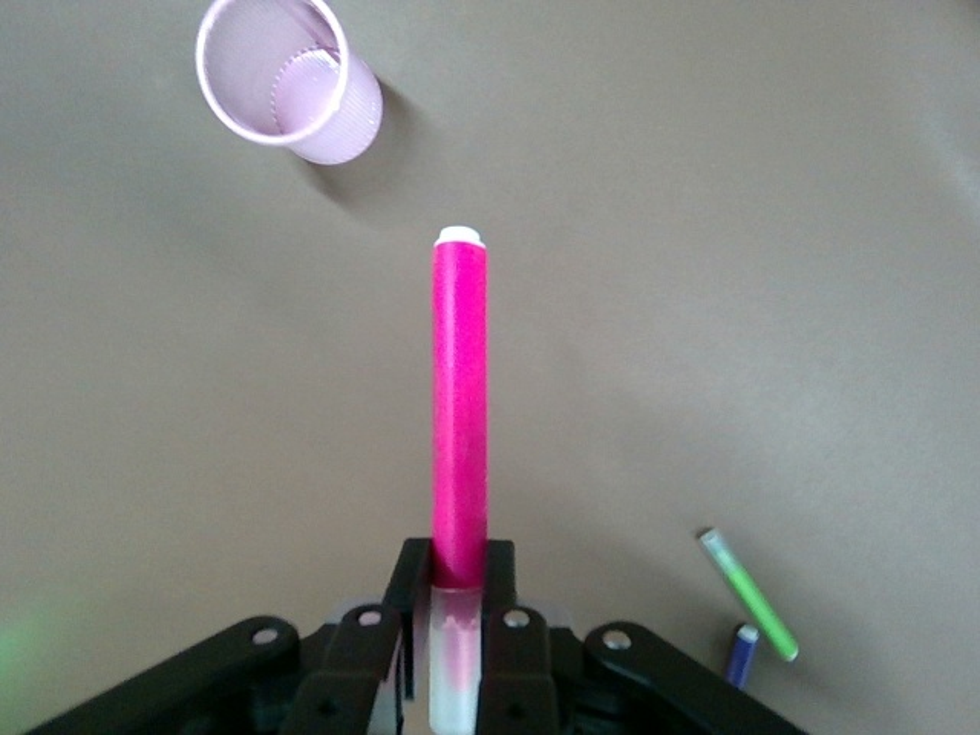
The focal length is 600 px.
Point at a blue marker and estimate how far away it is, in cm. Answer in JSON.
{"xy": [746, 636], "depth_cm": 49.0}
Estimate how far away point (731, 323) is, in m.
0.45
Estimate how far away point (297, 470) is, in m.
0.49
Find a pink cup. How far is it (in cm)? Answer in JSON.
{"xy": [280, 75], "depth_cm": 42.1}
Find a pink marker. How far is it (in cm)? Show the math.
Pixel: (457, 253)
Edges: (459, 227), (459, 588)
Span in the image = 588 - 227 = 361 px
Real span: about 9.3 cm
Distance = focal length * real span / span in the image = 600 * 9.3 / 361 = 15.5 cm
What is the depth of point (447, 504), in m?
0.14
